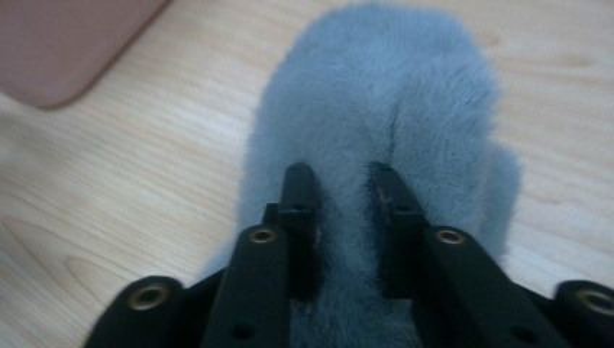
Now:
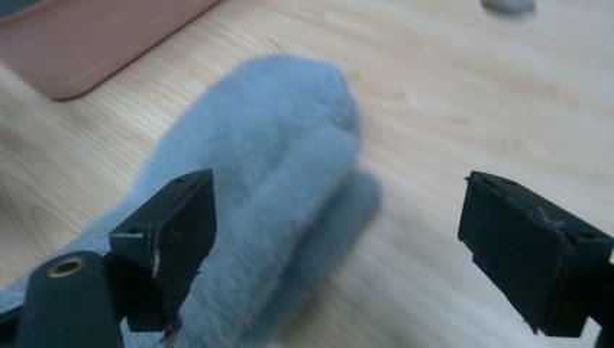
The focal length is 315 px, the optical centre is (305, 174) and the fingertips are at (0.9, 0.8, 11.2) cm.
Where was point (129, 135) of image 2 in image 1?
[161, 141]
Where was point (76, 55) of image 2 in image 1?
[61, 45]
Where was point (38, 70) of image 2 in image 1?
[15, 73]
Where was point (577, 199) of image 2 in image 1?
out of view
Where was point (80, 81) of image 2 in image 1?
[74, 78]
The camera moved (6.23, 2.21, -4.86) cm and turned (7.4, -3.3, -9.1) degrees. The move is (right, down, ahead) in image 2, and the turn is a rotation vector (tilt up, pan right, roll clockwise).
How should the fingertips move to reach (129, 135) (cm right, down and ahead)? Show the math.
Same point in image 1: (161, 141)
Lens distortion: small
Corrected for the turn = (161, 141) rotated by (-7.4, 3.3, 9.1) degrees = (187, 162)
Parallax in x = 187 - 129 = 58 px
Pixels from centre = 187 - 305 = -118 px
Depth = (focal length · move right - pixels from centre · move ahead) / parallax = (315 · 6.23 - (-118) · (-4.86)) / 58 = (1962.45 - 573.48) / 58 = 1388.97 / 58 = 23.9 cm
Right of the camera = (x - centre x) · depth / focal length = (129 - 305) · 23.9 / 315 = -13.4 cm
Down from the camera = (y - centre y) · depth / focal length = (135 - 174) · 23.9 / 315 = -3.0 cm
From the fingertips = (right, down, depth) - fingertips = (-13.4, -3.0, 23.9) - (0.9, 0.8, 11.2) = (-14.3, -3.8, 12.7) cm
Would closing now pinch that exact spot? no
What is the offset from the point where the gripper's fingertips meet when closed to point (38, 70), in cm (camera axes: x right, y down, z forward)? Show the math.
Same point in image 1: (15, 73)
Lens distortion: small
Corrected for the turn = (15, 73) rotated by (-7.4, 3.3, 9.1) degrees = (72, 81)
Parallax in x = 72 - 38 = 34 px
Pixels from centre = 72 - 305 = -233 px
Depth = (focal length · move right - pixels from centre · move ahead) / parallax = (315 · 6.23 - (-233) · (-4.86)) / 34 = (1962.45 - 1132.38) / 34 = 830.07 / 34 = 24.4 cm
Right of the camera ≈ -20.9 cm
Down from the camera ≈ -8.2 cm
From the fingertips = (right, down, depth) - fingertips = (-20.9, -8.2, 24.4) - (0.9, 0.8, 11.2) = (-21.8, -9.0, 13.2) cm
Would closing now pinch that exact spot? no
